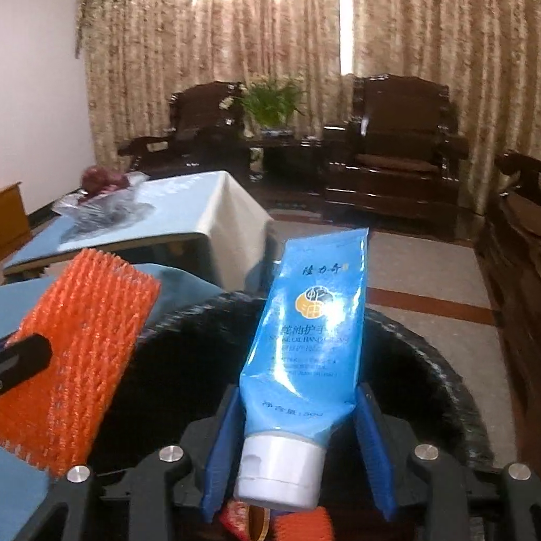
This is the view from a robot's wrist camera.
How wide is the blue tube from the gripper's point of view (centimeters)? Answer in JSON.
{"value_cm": 4.4}
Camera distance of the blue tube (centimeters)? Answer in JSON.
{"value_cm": 11.8}
